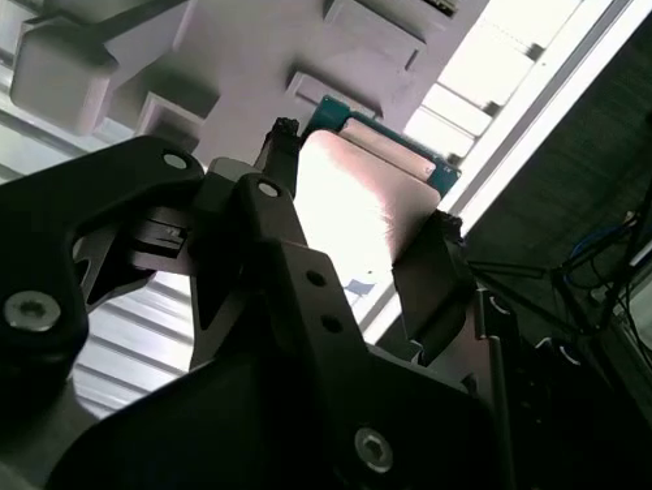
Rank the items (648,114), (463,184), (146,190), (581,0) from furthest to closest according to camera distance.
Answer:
(648,114) > (463,184) > (581,0) > (146,190)

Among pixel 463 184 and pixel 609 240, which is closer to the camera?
pixel 463 184

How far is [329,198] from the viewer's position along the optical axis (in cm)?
14.3

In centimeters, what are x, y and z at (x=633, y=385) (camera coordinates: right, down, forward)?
(60.4, 27.5, 102.2)

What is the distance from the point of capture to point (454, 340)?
114mm

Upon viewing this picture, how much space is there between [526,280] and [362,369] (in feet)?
4.493

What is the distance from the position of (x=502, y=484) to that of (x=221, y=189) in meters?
0.075

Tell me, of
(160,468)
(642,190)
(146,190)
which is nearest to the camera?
(160,468)

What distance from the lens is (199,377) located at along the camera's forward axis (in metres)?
0.071

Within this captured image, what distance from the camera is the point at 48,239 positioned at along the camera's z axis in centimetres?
7.3

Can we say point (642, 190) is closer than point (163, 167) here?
No

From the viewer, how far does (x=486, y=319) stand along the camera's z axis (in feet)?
0.354

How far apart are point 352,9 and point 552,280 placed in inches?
45.62

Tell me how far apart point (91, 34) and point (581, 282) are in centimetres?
137.5

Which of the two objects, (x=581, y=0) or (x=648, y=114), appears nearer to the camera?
(x=581, y=0)

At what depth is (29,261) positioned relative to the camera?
0.225ft

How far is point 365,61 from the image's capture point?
297mm

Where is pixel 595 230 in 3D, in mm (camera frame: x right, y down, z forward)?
(691, -39, 1325)

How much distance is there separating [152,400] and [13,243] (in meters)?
0.029

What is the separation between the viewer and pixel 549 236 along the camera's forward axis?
1.338 meters

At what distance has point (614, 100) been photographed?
3.745ft

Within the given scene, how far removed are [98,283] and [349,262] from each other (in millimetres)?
76

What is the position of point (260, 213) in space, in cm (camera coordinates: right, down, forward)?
(-1.2, -0.6, 9.8)
